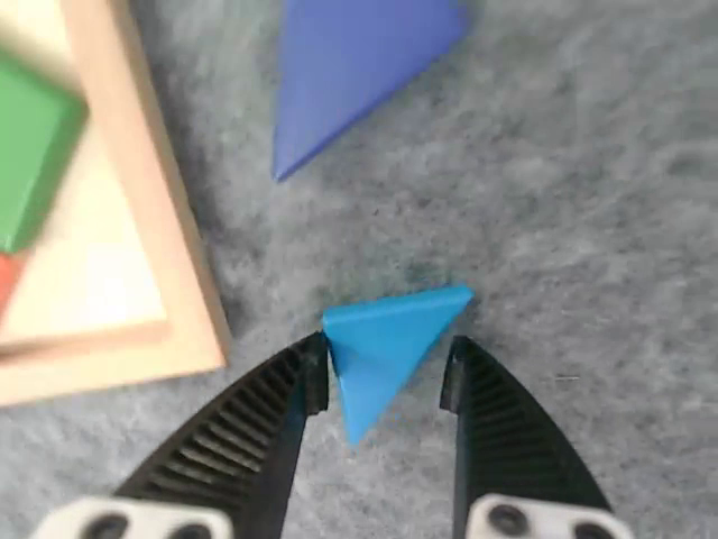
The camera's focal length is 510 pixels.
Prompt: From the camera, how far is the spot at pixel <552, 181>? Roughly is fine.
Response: Its depth is about 111 mm.

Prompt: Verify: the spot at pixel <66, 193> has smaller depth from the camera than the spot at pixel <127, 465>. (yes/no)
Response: yes

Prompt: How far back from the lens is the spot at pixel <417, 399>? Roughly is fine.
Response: The camera is 133 mm from the spot at pixel <417, 399>.

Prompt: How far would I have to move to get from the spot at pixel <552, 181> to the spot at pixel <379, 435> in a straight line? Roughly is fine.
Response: About 79 mm, straight-line.

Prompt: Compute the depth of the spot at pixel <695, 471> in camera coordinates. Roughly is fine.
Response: Estimated at 136 mm.

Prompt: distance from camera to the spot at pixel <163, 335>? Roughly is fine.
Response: About 125 mm from the camera.

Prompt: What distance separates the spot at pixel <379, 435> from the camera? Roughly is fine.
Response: Somewhere near 138 mm.

